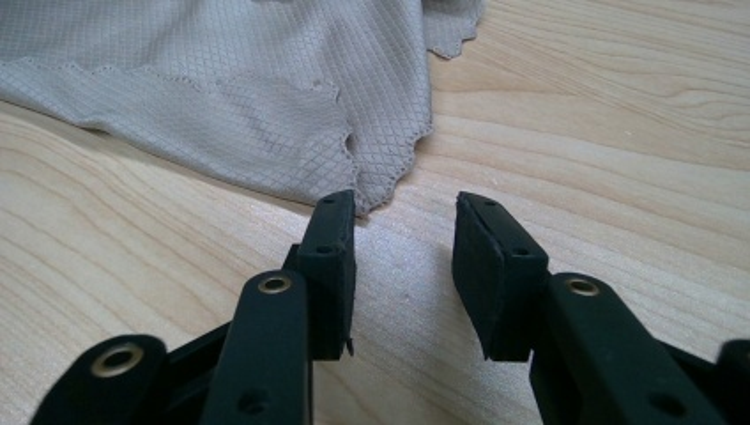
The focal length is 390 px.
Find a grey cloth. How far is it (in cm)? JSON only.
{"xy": [269, 92], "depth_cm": 13.2}
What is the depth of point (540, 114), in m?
0.14
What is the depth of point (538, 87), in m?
0.15
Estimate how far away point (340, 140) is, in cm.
11.1
